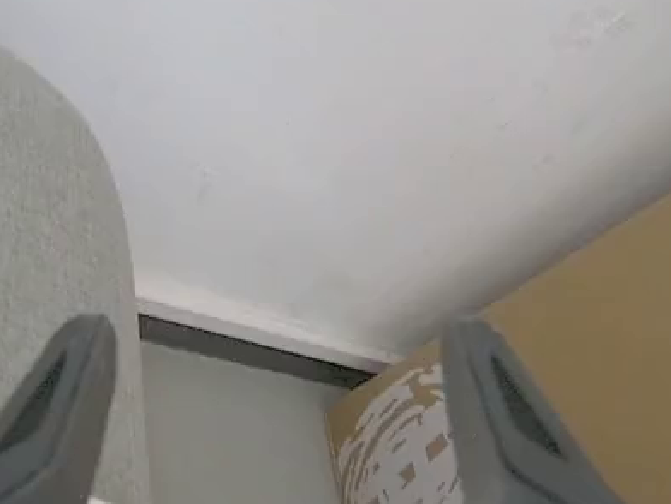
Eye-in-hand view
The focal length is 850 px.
Is the spot at (165, 465) in excess of 40 centimetres from the lens?
[A] Yes
[B] No

A

i need the depth for the spot at (331, 114)
[A] 96.8 centimetres
[B] 40.5 centimetres
[C] 62.6 centimetres

C

Of the spot at (100, 24) and the spot at (379, 290), which one is farther from the camera?
[A] the spot at (100, 24)
[B] the spot at (379, 290)

B

Need depth of the spot at (570, 93) from the camera.
[A] 285.5 centimetres
[B] 65.7 centimetres
[C] 174.9 centimetres
[D] 107.2 centimetres

B

how about the spot at (17, 131), is it farther than 60 centimetres from the camera
[A] No
[B] Yes

A

What's the 3D distance the spot at (165, 465) to the spot at (17, 131)?
[A] 45.4 centimetres
[B] 14.7 centimetres
[C] 25.9 centimetres
[D] 8.4 centimetres

A

